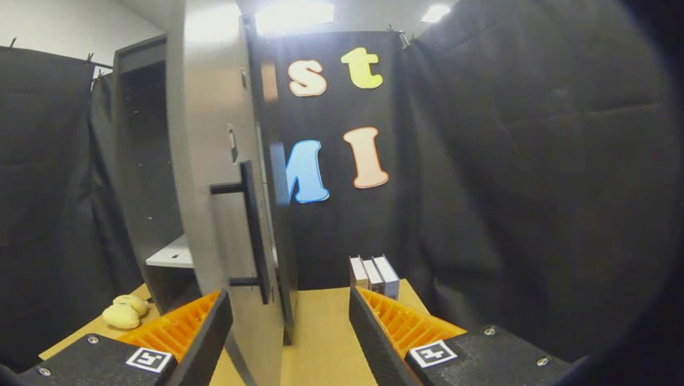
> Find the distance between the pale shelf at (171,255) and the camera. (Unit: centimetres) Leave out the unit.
58.9
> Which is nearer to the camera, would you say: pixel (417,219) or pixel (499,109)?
pixel (499,109)
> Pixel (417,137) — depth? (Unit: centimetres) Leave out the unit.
106.7
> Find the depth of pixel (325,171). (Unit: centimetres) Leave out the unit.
102.0
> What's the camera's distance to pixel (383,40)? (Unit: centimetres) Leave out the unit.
107.3
